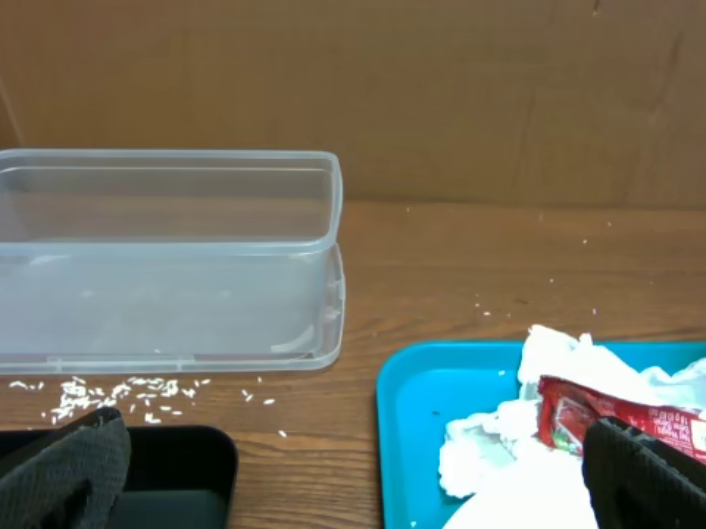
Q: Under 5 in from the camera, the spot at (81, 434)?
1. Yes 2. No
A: 1
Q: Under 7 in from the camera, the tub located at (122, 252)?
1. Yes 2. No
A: 2
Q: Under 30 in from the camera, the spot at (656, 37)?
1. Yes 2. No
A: 1
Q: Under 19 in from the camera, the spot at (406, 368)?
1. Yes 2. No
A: 1
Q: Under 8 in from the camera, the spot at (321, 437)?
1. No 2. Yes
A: 1
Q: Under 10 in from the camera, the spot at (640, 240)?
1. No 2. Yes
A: 1
